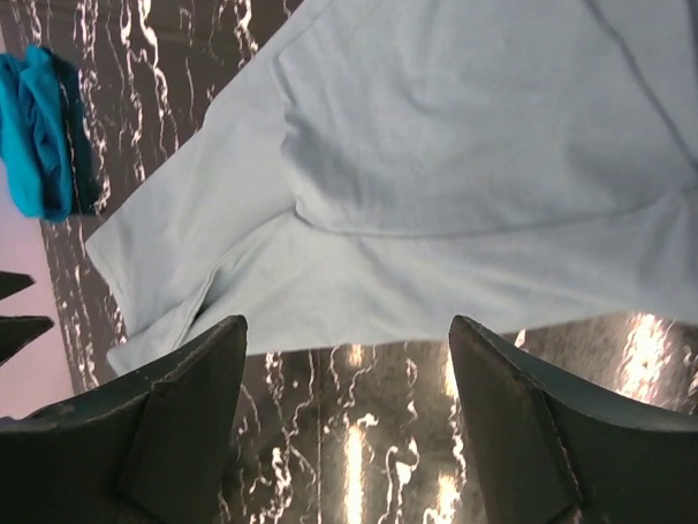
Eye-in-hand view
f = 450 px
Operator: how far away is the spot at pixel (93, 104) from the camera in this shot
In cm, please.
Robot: 52 cm
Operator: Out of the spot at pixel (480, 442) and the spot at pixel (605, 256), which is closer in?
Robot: the spot at pixel (480, 442)
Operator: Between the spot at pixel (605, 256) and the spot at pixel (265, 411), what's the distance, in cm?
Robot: 35 cm
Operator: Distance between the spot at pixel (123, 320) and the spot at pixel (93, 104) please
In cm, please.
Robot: 27 cm
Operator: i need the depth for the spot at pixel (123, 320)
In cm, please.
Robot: 59 cm
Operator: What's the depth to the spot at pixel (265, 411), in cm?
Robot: 45 cm
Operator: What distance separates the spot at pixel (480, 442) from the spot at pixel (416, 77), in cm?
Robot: 22 cm
